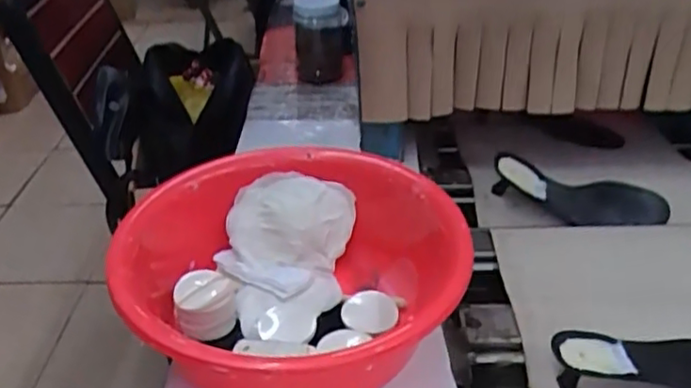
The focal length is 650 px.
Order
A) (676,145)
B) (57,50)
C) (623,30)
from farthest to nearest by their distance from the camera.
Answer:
(57,50) → (676,145) → (623,30)

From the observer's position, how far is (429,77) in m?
0.829

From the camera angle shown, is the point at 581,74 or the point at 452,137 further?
the point at 452,137

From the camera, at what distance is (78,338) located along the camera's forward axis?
176.0 cm

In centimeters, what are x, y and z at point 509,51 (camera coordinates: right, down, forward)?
(17.8, -15.5, 70.6)

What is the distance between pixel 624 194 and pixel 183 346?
1.989 feet

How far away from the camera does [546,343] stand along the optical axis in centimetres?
60.9

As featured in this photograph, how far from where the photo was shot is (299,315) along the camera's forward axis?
57.6cm

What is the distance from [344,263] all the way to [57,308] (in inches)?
60.64

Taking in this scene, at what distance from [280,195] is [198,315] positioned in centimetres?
15.5

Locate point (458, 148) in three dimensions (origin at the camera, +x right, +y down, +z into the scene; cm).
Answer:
(16.8, -6.8, 96.5)

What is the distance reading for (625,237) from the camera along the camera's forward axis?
0.751 meters

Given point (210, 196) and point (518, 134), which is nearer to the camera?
point (210, 196)

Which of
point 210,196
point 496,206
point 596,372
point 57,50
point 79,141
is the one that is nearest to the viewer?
point 596,372

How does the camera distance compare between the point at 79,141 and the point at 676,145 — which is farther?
the point at 79,141

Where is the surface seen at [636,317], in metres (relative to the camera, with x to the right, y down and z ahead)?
(0.280, 0.119, 0.624)

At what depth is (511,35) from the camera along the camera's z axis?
2.231 ft

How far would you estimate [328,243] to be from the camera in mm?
640

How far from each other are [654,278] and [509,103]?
0.258 m

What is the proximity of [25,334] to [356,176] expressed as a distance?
5.041 ft

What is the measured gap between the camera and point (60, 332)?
1.782 m

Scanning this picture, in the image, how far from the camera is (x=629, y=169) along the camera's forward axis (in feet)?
2.875

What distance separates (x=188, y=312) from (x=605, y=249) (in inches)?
18.38
